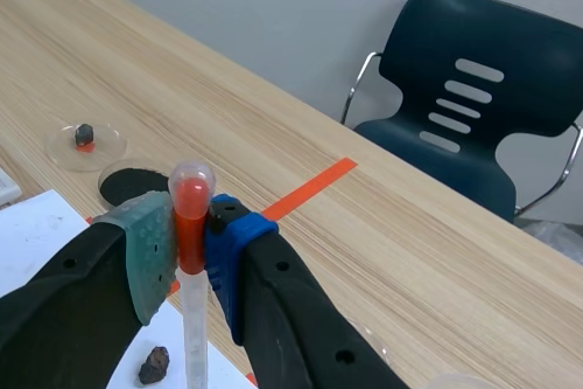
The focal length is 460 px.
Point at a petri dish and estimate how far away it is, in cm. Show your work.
Position in the image: (90, 158)
Edge pixels: (46, 147), (126, 147)
Size in the image = 126 - 46 = 80 px
Physical size ≈ 9.1 cm
Distance from the camera = focal length × physical size / size in the image = 460 × 9.1 / 80 = 52.3 cm
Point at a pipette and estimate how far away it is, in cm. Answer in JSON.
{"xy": [191, 181], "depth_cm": 11.8}
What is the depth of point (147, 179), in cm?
50.7
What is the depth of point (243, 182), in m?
0.532
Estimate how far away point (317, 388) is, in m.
0.060
